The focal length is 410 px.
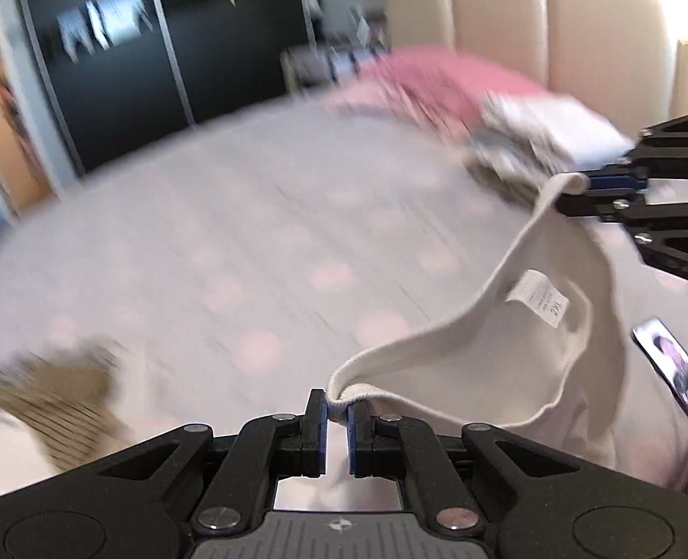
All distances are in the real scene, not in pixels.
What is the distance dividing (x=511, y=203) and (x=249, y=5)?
87.79 inches

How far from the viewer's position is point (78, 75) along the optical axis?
68.61 inches

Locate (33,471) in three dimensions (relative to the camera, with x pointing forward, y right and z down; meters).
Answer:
(0.316, -0.348, 0.208)

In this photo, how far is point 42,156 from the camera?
5.870 feet

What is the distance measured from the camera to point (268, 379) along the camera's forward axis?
496 mm

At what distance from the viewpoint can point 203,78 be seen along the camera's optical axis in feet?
7.071

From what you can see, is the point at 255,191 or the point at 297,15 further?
the point at 297,15

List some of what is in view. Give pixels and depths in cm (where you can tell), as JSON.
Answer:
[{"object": "pale bed", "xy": [240, 245], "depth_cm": 75.6}, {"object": "beige headboard", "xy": [543, 21], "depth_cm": 102.9}, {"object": "phone", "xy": [673, 366], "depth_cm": 40.4}, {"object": "pink pillow", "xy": [435, 81], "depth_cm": 107.3}, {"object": "brown striped garment", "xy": [48, 392], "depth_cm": 43.7}, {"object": "white T-shirt", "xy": [515, 369]}]

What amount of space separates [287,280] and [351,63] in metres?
1.554

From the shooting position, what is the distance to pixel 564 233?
8.20 inches

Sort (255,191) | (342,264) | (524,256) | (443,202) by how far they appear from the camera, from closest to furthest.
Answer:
(524,256)
(342,264)
(443,202)
(255,191)

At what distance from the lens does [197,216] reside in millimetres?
885

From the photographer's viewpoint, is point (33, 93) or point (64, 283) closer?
point (64, 283)

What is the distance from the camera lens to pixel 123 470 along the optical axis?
0.070m

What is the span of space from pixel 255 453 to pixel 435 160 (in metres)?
0.949

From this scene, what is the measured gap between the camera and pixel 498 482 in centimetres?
6.9

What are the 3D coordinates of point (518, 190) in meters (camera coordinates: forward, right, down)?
(0.701, 0.327, -0.170)

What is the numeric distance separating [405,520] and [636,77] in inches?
51.61
